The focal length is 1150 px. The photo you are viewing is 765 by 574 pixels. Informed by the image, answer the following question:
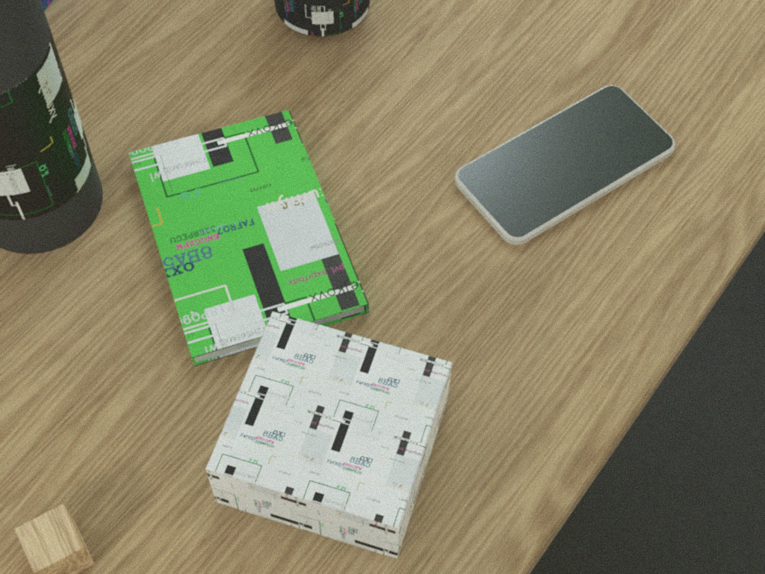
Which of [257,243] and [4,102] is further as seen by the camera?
[257,243]

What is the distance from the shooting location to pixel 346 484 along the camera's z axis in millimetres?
632

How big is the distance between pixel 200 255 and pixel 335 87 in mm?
179

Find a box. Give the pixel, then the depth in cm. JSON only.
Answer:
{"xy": [331, 433], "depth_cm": 64.7}

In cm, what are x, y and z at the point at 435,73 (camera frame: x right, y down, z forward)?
(4.0, -16.0, 85.8)

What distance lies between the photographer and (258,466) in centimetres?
63.7

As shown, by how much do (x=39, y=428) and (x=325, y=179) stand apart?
25.6cm

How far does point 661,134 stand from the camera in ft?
2.690

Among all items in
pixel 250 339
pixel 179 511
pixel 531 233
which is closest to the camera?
pixel 179 511

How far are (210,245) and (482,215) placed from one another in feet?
0.612

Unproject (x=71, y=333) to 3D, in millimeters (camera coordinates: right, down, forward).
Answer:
(-201, 30, 740)

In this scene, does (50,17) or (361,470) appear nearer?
(361,470)

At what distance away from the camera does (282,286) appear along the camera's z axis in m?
0.745

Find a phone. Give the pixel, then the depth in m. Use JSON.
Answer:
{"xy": [563, 164], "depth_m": 0.805}

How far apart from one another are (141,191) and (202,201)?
43 millimetres

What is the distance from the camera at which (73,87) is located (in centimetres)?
84.7

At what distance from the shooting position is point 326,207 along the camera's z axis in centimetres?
77.9

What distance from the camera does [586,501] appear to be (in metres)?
1.345

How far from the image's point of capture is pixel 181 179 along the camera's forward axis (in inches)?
31.09
